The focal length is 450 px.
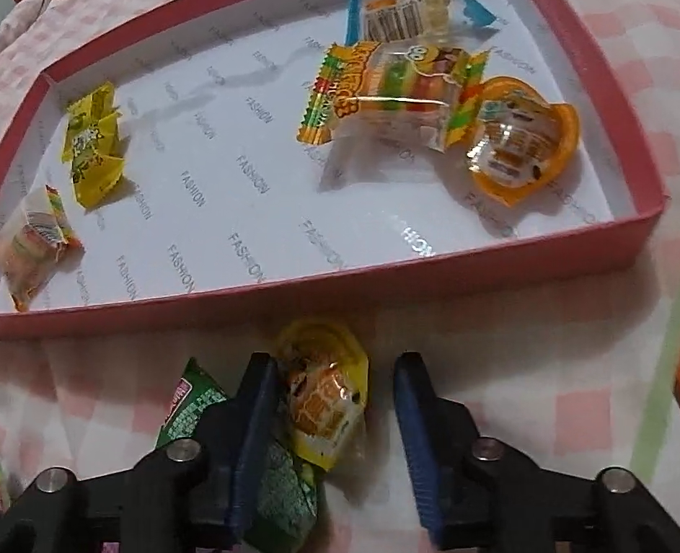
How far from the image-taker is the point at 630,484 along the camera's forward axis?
6.5cm

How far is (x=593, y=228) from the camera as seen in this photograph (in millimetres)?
85

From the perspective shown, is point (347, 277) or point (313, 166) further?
point (313, 166)

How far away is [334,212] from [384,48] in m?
0.061

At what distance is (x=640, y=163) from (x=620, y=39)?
3.26 inches

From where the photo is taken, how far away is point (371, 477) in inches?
4.32

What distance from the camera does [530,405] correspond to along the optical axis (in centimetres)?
10.4

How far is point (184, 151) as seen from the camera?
17.8cm

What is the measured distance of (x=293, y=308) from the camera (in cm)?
11.9

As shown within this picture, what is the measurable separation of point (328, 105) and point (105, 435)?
141 mm

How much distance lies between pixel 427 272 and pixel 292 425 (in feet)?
0.172

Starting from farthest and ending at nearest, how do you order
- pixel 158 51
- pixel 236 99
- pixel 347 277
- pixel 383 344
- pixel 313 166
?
pixel 158 51
pixel 236 99
pixel 313 166
pixel 383 344
pixel 347 277

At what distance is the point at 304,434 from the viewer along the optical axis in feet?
0.359

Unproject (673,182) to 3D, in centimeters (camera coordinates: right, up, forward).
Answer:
(10.4, 2.8, 10.8)

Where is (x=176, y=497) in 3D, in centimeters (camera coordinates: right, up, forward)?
(-2.9, -4.0, 6.9)

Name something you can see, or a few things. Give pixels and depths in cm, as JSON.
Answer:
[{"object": "gummy pack", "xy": [39, 245], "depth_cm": 16.4}, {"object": "burger gummy packet", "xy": [396, 94], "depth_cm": 12.9}, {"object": "orange jelly cup", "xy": [526, 144], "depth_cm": 11.5}, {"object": "red box", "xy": [194, 306], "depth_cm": 11.5}]

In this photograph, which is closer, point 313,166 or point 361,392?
point 361,392

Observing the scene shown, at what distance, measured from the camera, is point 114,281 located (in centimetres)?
16.1
